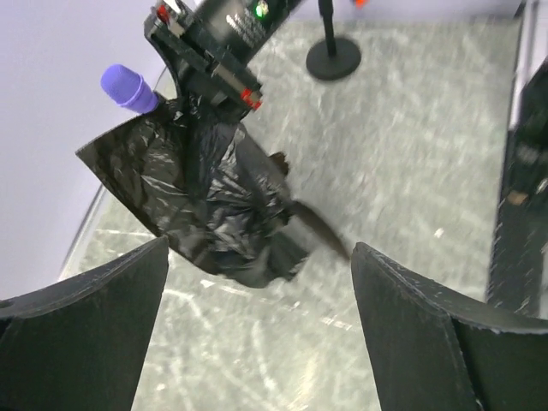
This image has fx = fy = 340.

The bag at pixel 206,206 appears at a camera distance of twenty-six centimetres.
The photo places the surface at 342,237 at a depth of fifty-five centimetres.
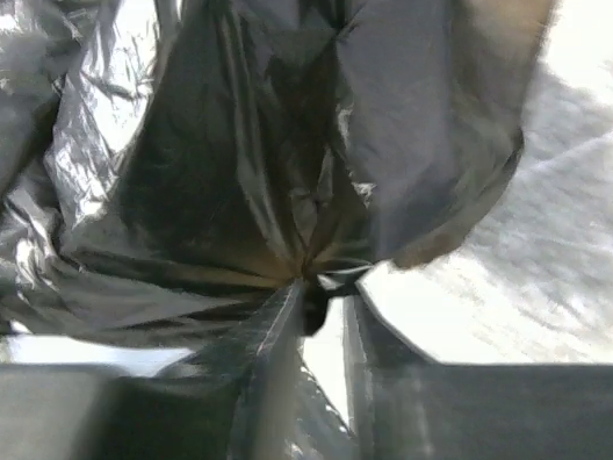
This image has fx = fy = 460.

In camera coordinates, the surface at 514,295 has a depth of thirty centimetres.
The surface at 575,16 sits twenty-eight centimetres from the camera.
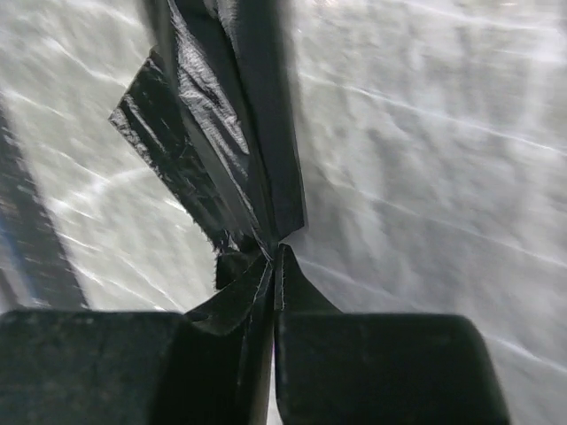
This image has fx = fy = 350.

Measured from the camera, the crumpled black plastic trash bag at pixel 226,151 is fourteen centimetres away.
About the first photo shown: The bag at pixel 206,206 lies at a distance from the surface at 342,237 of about thirty-three centimetres.
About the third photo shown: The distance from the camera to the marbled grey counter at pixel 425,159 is twelve centimetres.
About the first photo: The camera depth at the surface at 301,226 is fifty-seven centimetres.
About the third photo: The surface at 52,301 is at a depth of twenty-seven centimetres.
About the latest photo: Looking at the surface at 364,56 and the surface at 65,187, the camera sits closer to the surface at 364,56.
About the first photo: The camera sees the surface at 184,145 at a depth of twenty-seven centimetres.
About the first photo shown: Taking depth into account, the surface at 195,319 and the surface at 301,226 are twenty-four centimetres apart.
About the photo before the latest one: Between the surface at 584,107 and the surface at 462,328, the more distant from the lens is the surface at 462,328.
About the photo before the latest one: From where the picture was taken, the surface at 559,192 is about twenty-nine centimetres away.
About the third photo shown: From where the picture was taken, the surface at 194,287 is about twenty centimetres away.
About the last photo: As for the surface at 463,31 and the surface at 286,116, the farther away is the surface at 286,116.
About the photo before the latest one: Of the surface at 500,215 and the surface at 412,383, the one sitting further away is the surface at 500,215.
